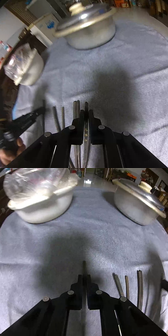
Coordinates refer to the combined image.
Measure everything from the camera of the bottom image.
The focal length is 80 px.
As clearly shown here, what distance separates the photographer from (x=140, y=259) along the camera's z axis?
15.0 centimetres

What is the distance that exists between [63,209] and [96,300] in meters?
0.21

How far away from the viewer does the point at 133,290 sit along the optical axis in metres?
0.12

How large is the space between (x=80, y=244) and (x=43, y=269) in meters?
0.08

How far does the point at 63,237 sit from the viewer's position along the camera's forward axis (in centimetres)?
15.3

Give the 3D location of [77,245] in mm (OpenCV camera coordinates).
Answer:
(-11, -11, 148)

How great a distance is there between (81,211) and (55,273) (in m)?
0.17

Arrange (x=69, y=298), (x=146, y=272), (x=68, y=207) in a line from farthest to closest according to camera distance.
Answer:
(x=68, y=207)
(x=146, y=272)
(x=69, y=298)

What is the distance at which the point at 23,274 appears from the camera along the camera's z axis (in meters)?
0.11

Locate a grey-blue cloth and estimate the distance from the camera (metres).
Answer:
(83, 240), 0.154 metres

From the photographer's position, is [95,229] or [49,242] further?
[95,229]

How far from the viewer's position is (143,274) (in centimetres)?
13.5

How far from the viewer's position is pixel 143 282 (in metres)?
0.13

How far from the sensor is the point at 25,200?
0.10 metres

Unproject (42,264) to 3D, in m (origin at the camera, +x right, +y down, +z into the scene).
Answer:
(-0.074, 0.021, 0.127)

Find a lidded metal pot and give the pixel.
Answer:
[136, 205]

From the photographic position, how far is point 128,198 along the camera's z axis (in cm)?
17.5

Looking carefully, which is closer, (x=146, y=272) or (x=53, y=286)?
(x=53, y=286)

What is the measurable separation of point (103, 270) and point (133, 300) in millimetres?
91

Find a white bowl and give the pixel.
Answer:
(47, 209)
